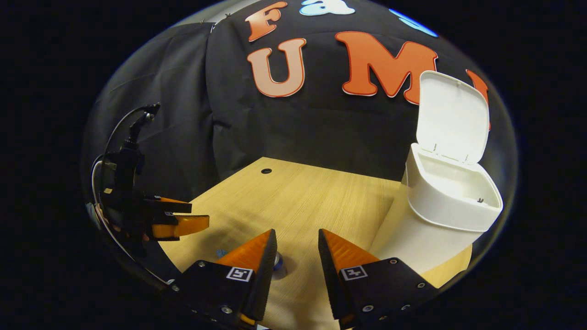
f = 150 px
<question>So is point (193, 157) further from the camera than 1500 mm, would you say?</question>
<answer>No</answer>
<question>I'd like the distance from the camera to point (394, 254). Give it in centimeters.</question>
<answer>~17.1 cm</answer>
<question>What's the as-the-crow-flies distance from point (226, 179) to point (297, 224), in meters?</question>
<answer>~0.448 m</answer>
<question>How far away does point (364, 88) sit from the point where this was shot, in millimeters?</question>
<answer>~373 mm</answer>
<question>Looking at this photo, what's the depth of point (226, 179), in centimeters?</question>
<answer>~66.6 cm</answer>
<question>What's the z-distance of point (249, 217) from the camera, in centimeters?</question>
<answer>~43.5 cm</answer>
